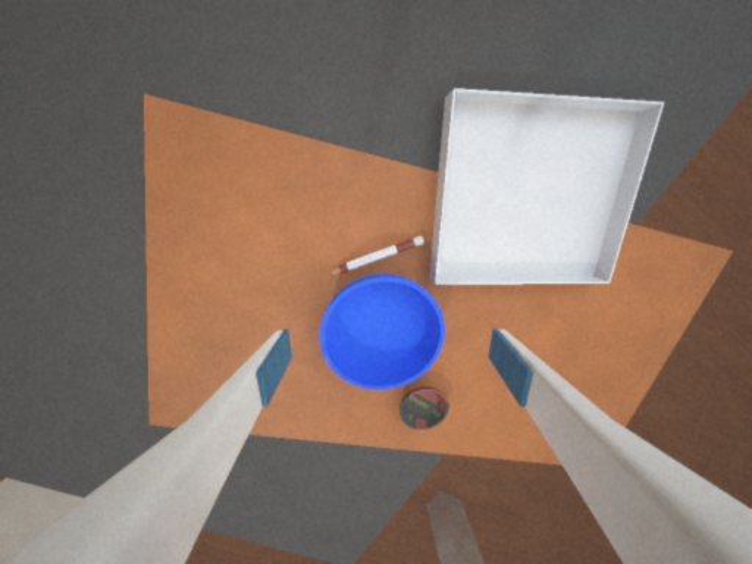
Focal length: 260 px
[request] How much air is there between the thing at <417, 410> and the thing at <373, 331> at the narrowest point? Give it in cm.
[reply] ~3 cm
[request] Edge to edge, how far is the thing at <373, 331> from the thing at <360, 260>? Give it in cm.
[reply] ~1 cm
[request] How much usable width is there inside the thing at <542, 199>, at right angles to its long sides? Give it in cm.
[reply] ~14 cm
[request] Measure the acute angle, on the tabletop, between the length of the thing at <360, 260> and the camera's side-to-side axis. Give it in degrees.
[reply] ~19 degrees
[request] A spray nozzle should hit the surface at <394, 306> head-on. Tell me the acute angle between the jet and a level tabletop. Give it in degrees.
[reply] ~90 degrees
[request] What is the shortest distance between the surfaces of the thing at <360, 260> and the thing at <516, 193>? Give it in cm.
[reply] ~1 cm
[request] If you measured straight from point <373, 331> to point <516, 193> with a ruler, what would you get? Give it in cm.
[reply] ~18 cm
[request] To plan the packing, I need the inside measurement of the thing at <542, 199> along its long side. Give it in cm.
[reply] ~16 cm
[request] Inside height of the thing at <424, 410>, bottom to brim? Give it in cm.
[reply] ~1 cm
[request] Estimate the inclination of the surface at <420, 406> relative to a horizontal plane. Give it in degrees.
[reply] ~0 degrees
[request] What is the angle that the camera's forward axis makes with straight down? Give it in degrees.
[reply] ~18 degrees
